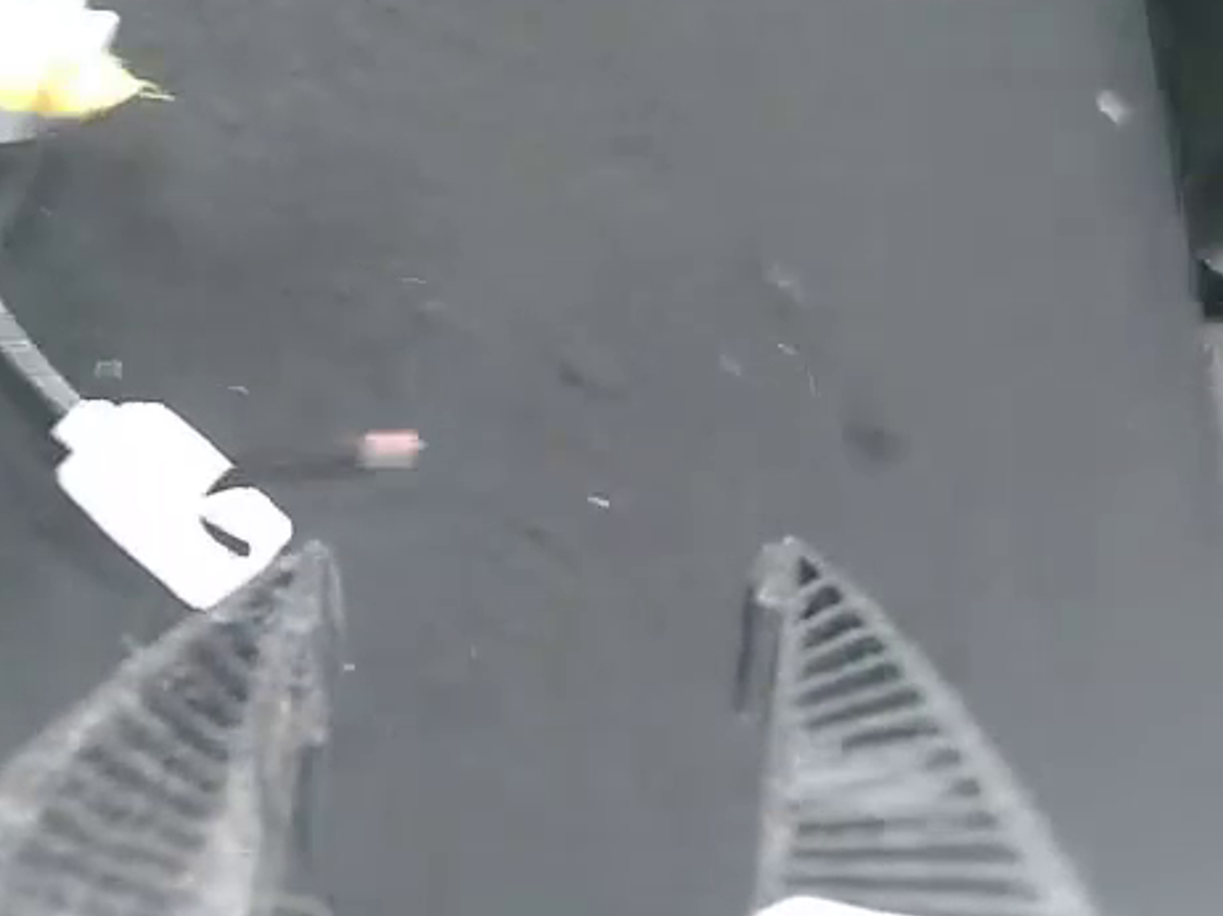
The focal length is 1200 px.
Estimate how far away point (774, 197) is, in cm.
37.4
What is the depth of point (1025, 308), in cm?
41.2
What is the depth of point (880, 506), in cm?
38.9
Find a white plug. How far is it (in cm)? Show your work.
Location: (138, 469)
Edge pixels: (115, 542), (211, 446)
Apparent span = √((211 − 115)² + (542 − 446)²) = 136 px
Physical span ≈ 3.4 cm
Depth = focal length × physical span / apparent span = 1200 × 3.4 / 136 = 30.0 cm
